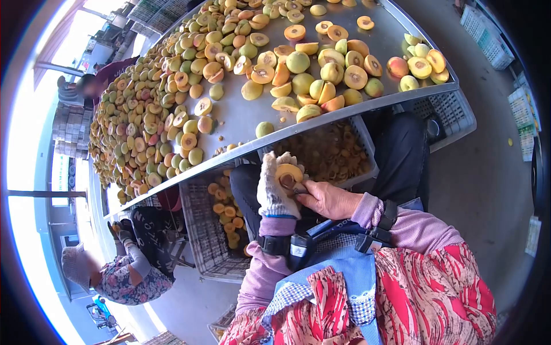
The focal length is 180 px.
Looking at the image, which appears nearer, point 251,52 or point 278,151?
point 251,52

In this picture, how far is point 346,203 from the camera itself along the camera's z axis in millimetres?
275

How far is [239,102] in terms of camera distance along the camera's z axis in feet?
1.647

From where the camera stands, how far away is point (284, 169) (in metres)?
0.330

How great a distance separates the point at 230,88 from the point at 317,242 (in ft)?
1.727

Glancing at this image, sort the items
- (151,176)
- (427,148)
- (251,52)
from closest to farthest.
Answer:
(427,148) → (251,52) → (151,176)

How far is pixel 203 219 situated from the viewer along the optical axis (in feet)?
2.703

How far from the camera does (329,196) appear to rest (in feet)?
0.943

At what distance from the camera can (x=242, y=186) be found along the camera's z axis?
0.426 metres

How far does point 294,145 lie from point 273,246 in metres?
0.446

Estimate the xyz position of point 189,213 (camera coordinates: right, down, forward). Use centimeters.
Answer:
(-41.4, 17.4, 74.9)

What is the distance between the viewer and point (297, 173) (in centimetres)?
33.7

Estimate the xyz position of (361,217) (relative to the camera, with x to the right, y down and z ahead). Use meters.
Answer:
(0.137, 0.066, 0.258)

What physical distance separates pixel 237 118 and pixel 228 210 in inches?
20.39

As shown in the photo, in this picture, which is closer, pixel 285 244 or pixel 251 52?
pixel 285 244

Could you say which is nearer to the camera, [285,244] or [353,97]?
[285,244]

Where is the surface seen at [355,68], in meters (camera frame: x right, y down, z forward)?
(0.185, -0.258, 0.331)

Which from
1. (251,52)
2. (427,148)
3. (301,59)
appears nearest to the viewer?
(427,148)

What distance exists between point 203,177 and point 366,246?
2.849 ft

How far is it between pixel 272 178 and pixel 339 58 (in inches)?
13.41

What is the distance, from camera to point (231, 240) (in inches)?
35.44

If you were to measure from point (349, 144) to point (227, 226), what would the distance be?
28.15 inches

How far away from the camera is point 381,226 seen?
9.45 inches
